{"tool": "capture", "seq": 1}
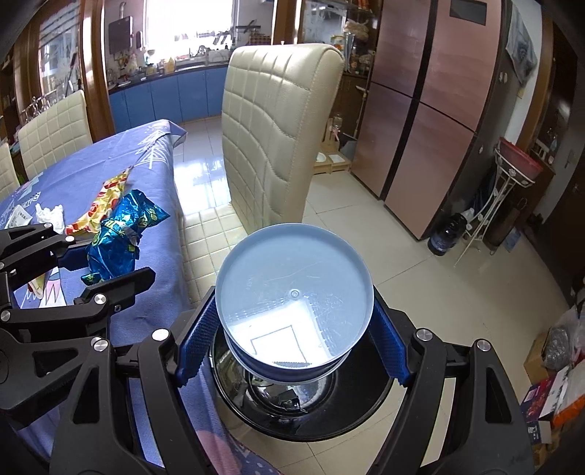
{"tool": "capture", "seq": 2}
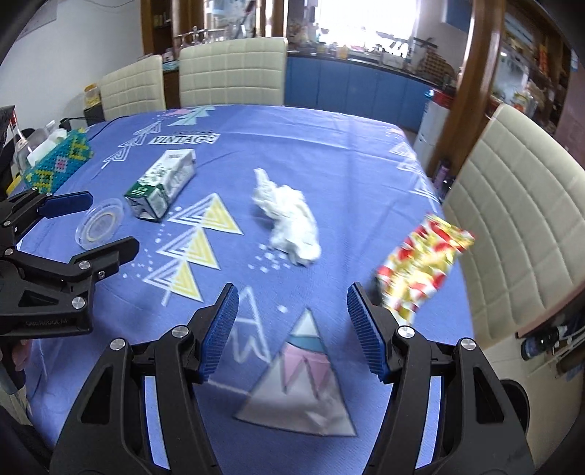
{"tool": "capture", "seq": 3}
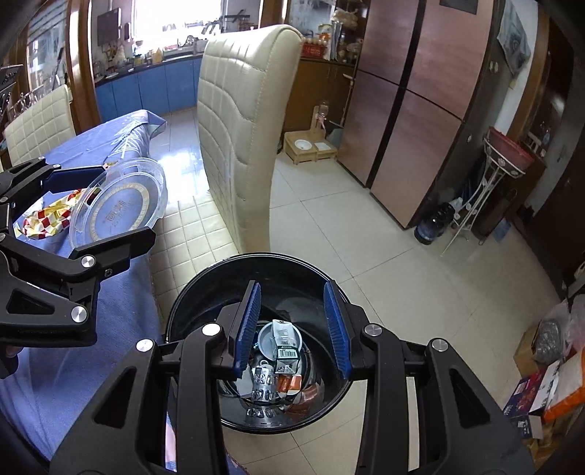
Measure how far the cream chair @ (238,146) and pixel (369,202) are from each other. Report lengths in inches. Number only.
53
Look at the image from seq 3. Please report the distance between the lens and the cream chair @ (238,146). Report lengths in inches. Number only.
11
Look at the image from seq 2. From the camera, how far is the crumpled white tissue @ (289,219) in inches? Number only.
8
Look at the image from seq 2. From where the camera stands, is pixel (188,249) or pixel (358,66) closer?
pixel (188,249)
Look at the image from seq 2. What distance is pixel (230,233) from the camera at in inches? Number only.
9
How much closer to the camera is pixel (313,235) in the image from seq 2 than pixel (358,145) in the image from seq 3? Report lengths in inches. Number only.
50
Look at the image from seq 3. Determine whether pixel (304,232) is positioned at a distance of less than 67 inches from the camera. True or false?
True
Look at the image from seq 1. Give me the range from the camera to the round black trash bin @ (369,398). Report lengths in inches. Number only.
8
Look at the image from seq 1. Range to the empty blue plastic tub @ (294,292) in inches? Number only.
4
